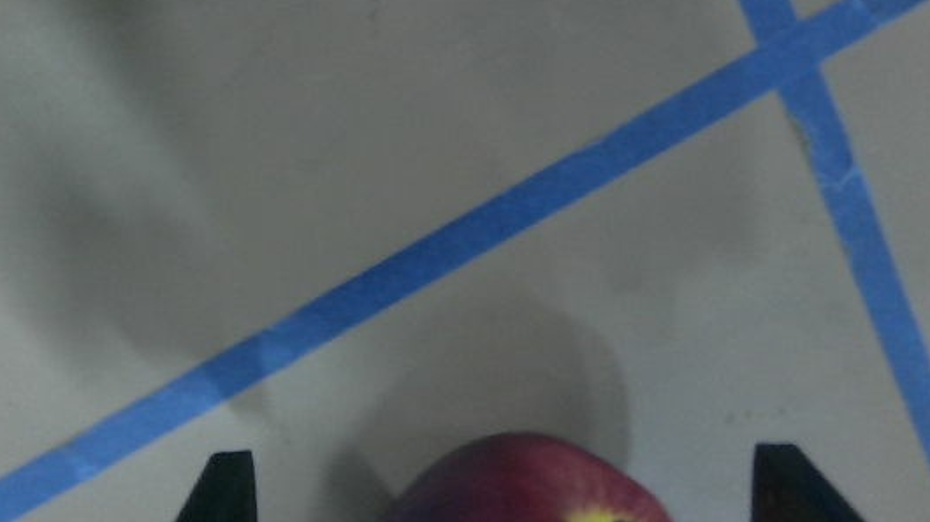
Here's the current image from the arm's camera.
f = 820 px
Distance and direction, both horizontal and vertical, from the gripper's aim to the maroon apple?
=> Right: 0.004 m; down: 0.010 m
